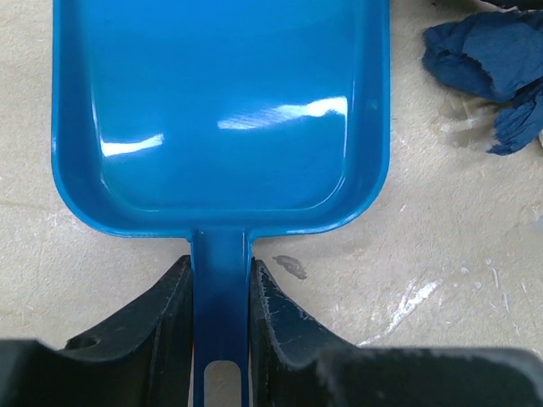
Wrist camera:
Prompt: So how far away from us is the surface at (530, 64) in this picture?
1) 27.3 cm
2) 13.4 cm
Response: 2)

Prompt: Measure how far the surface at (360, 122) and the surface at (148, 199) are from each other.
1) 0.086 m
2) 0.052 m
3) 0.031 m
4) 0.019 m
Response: 1)

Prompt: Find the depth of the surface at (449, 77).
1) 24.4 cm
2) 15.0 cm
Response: 2)

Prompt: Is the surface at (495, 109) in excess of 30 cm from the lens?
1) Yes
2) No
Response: 2)

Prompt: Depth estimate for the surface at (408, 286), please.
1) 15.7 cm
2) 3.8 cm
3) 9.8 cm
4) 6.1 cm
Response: 1)

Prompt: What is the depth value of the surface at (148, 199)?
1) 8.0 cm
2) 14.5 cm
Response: 2)

